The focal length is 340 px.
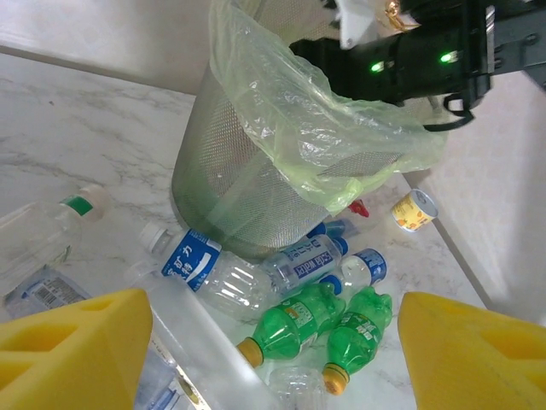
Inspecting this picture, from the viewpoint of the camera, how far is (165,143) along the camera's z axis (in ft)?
1.76

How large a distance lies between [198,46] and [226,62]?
36.3 centimetres

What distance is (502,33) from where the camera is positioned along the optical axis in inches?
8.50

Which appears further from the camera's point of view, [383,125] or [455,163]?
[455,163]

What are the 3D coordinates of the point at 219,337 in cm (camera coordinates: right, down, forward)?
(-5.4, 13.9, 34.5)

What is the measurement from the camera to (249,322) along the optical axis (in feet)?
1.34

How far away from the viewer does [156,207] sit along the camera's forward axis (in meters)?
0.46

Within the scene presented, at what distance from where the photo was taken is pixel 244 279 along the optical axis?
38.6cm

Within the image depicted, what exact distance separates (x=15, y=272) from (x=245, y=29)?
285 mm

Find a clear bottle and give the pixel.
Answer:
[206,342]

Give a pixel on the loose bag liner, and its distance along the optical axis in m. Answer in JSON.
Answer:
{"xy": [341, 128], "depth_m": 0.249}

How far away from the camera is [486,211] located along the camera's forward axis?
751mm

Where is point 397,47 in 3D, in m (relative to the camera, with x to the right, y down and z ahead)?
(0.103, -0.128, 0.272)

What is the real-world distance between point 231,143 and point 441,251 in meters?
0.60

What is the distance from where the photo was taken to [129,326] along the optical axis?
83 mm

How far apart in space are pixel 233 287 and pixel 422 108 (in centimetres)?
29.7

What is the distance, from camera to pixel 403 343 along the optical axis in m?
0.09

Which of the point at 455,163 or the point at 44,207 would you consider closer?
the point at 44,207

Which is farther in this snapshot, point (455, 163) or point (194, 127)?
point (455, 163)
